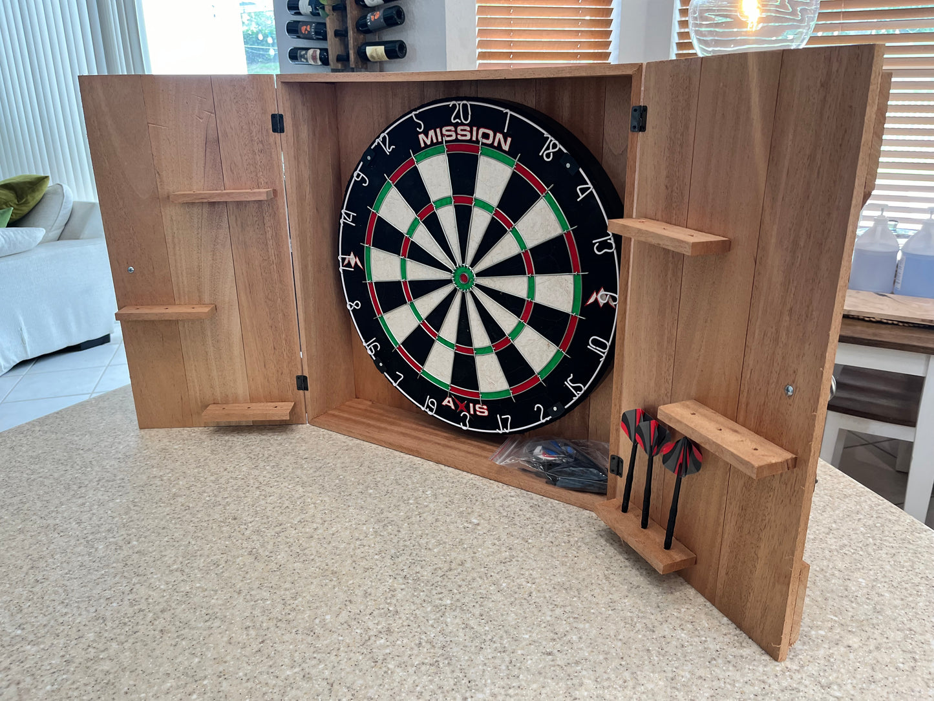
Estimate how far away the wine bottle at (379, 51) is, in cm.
301.6
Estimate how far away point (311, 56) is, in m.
3.229
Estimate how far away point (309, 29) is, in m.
3.176
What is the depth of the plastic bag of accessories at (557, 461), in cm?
166.7
